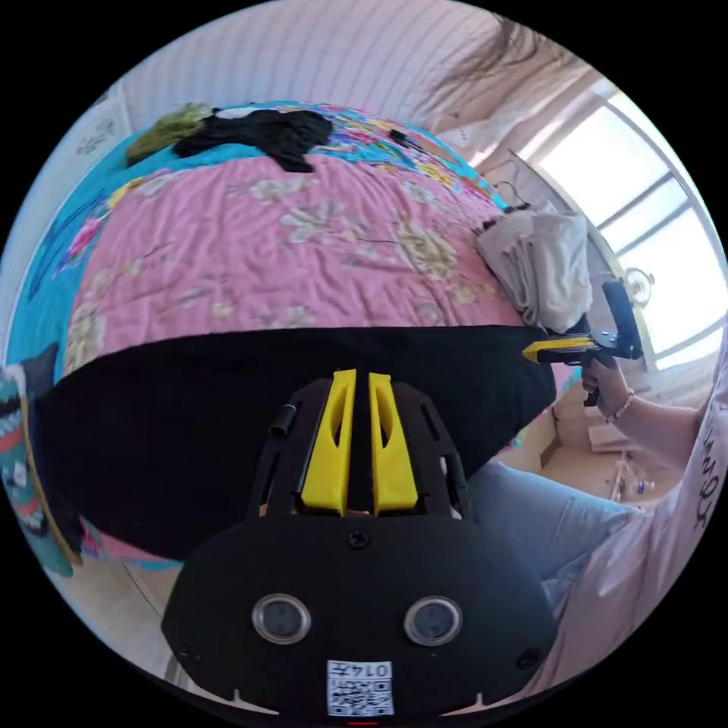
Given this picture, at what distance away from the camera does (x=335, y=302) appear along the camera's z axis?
35.7 cm

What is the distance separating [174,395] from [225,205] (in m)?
0.418

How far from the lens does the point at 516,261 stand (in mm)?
484

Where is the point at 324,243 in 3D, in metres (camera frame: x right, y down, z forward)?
(-0.084, -0.260, 0.385)

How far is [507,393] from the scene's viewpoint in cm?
44.8

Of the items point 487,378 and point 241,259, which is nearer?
point 241,259

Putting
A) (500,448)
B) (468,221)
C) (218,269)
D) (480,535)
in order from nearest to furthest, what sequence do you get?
(480,535)
(218,269)
(500,448)
(468,221)

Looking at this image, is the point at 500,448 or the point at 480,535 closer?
the point at 480,535

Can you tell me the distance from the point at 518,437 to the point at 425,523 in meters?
0.635

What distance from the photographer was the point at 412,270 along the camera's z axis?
17.87 inches

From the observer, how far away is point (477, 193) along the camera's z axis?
2.798 feet

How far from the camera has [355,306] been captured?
1.214 ft

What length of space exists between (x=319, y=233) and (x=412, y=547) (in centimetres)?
49.5

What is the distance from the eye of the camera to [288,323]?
0.314 m

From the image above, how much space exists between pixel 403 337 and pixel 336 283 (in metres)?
0.158

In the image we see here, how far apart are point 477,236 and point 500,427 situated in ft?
2.128

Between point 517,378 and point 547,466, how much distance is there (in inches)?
73.58

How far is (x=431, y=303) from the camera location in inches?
17.40

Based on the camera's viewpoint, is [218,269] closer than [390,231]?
Yes

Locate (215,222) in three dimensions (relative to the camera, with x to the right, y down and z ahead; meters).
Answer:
(-0.307, -0.306, 0.307)

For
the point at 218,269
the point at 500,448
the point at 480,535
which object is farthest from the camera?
the point at 500,448

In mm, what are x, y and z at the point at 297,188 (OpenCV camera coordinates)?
(-170, -460, 401)

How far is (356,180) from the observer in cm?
47.5
